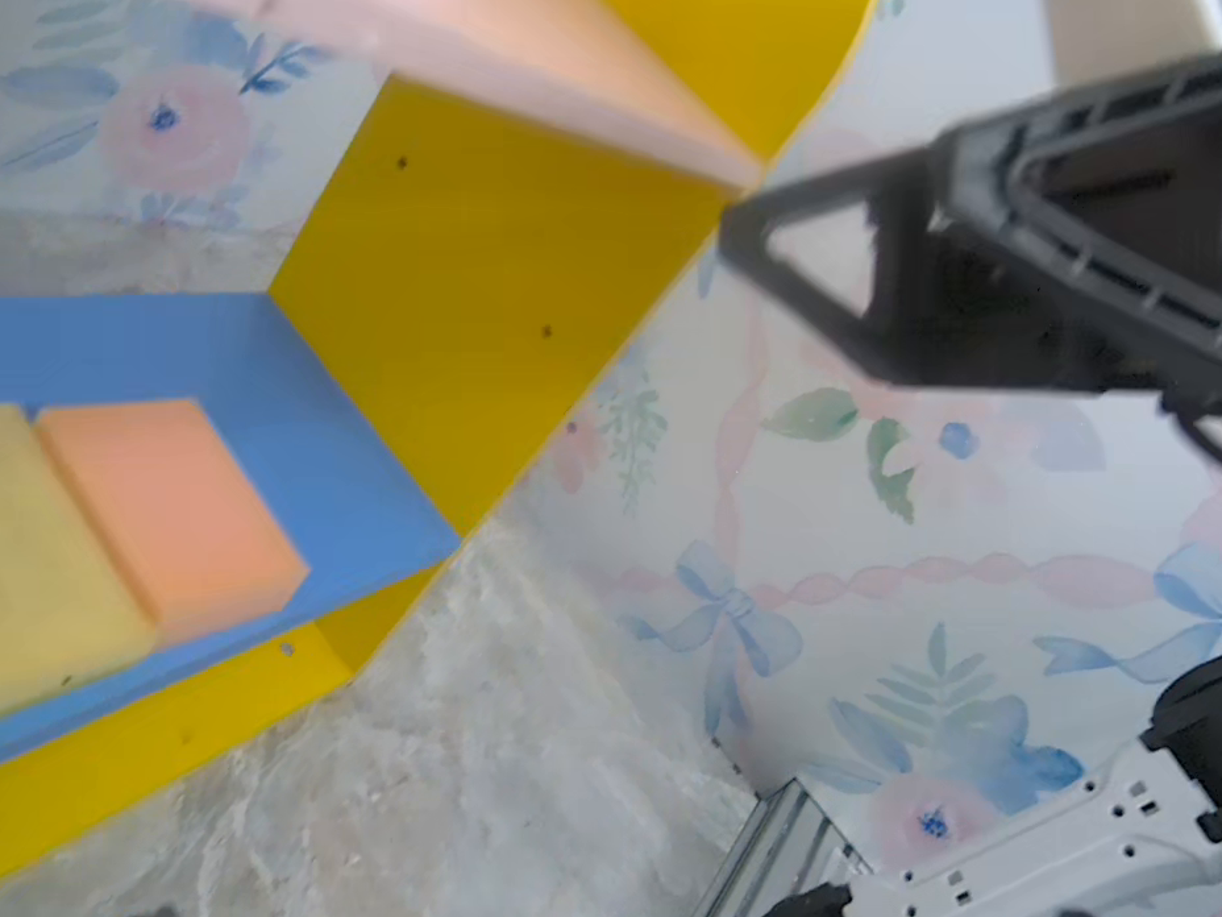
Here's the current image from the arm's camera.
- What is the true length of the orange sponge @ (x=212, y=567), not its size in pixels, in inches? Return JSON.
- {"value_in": 4.1}
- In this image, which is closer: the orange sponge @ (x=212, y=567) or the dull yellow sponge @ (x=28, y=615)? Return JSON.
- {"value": "dull yellow sponge"}
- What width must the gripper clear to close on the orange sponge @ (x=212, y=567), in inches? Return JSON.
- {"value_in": 2.7}
